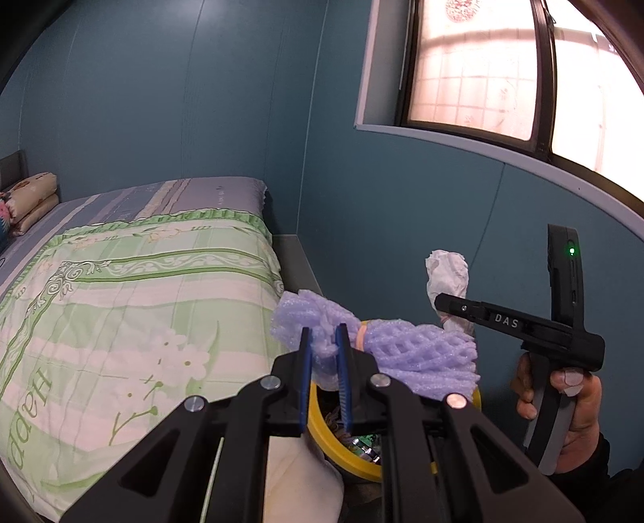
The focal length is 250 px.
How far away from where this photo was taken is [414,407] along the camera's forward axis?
0.063 meters

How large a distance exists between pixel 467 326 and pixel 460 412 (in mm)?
183

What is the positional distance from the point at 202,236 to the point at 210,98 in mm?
1236

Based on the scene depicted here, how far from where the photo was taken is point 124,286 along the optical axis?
0.441 meters

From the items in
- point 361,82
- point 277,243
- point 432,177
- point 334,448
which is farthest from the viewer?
point 277,243

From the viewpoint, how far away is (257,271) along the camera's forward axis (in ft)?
1.835

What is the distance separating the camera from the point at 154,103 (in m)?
1.063

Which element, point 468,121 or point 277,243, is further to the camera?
point 277,243

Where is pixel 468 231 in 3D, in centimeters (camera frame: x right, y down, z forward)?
(28.3, -8.2, 41.4)

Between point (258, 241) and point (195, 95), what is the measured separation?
1.325m

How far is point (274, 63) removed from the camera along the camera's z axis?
1.160 metres

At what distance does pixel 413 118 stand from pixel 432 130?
15.7 centimetres

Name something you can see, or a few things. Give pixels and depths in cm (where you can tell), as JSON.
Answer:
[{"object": "bed", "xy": [141, 281], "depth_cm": 46.1}, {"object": "purple foam net", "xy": [387, 354]}]

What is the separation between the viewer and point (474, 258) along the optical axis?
1.325ft

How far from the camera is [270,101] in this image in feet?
4.319

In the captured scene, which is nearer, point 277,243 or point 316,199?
point 316,199

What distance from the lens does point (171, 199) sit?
1055 millimetres

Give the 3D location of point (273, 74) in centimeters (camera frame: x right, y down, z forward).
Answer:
(-32.1, -130.4, 120.4)
